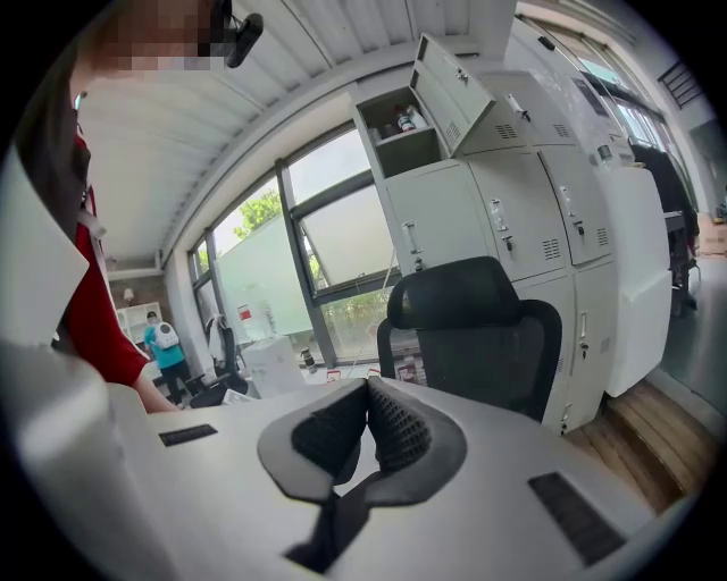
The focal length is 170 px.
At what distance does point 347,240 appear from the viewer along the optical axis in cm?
152.1

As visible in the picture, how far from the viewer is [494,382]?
353mm

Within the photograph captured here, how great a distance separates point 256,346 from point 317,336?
577 mm

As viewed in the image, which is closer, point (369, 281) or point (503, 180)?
point (503, 180)

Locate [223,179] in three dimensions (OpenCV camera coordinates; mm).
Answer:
(-1668, -1340, 1476)

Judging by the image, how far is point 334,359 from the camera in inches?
66.34

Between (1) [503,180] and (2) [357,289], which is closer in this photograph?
(1) [503,180]

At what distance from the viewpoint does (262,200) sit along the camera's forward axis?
1.717m

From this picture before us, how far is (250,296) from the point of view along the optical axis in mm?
1210

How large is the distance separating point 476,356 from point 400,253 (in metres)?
0.393

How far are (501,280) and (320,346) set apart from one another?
1.582 metres

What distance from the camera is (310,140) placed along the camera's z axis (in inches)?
54.99

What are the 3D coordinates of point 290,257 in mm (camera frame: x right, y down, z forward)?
(-756, -369, 1652)

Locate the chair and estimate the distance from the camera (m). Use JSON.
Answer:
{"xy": [477, 340], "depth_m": 0.399}

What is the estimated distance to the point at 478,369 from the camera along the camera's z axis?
38.9 centimetres

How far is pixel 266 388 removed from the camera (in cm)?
118.3

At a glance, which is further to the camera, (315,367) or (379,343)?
(315,367)

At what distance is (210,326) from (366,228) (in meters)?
1.985
